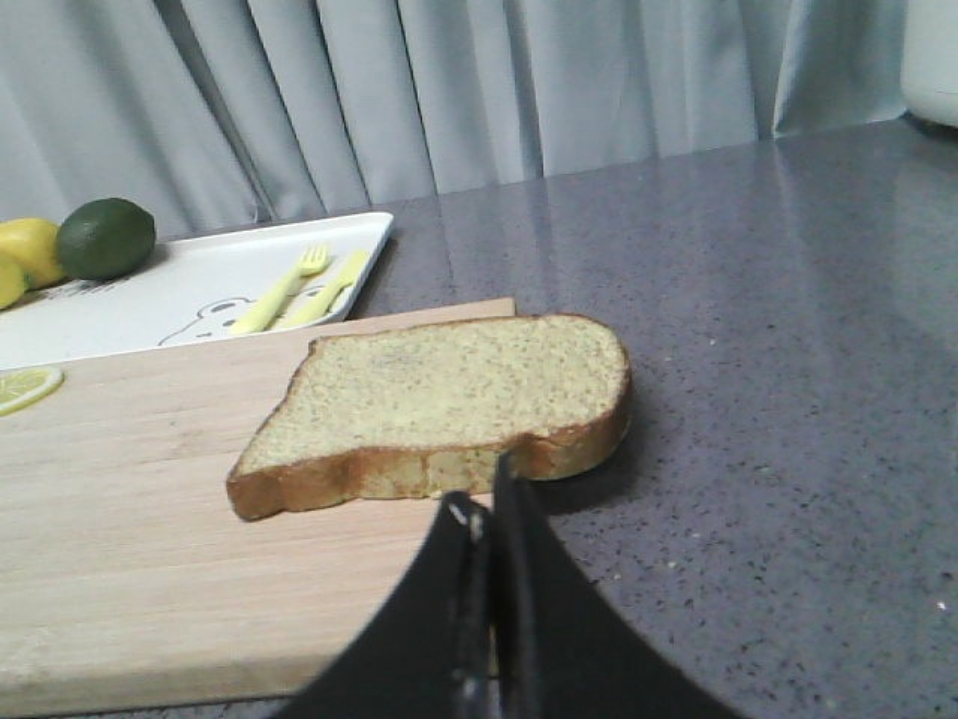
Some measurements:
Moving straight along its axis, the tool tip reaches the level of the board at pixel (136, 525) after 13.1 cm.
The forward offset of the bread at pixel (451, 396) from the gripper's fingertips along the approach axis is 15.7 cm.
Relative to the end effector, the bread at pixel (451, 396) falls on the left.
The arm's lateral step to align the jaws with the board at pixel (136, 525) is 12.7 cm to the left.
